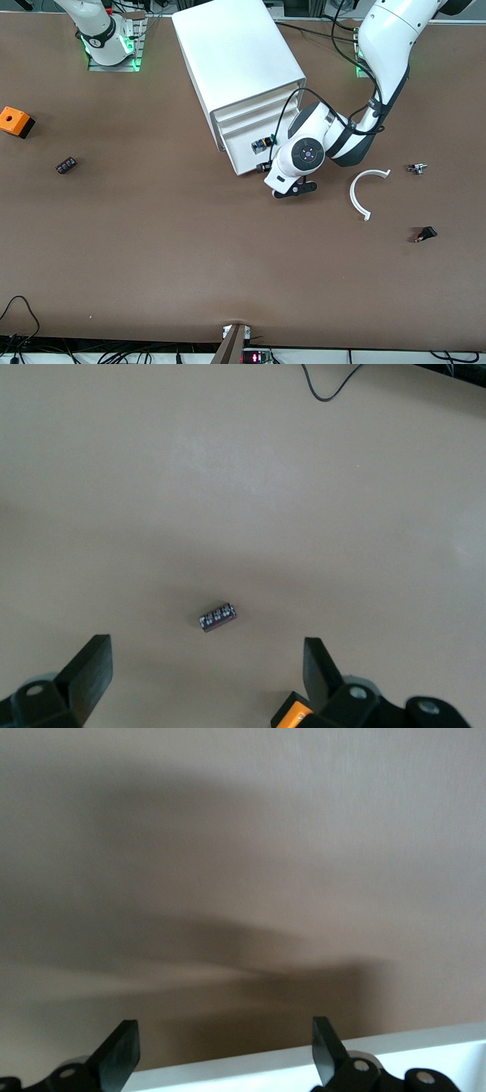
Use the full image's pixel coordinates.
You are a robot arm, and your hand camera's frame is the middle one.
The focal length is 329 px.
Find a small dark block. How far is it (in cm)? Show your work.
Pixel: (216, 617)
Endpoints: (200, 625), (234, 609)
Size in the image = √((234 - 200)² + (625 - 609)²) = 38 px
Real size ≈ 6.7 cm
Depth = focal length × real size / size in the image = 329 × 6.7 / 38 = 58.0 cm
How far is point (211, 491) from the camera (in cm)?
58.1
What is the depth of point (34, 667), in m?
0.605
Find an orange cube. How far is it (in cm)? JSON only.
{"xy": [292, 714], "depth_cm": 56.7}
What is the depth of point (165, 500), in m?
0.582
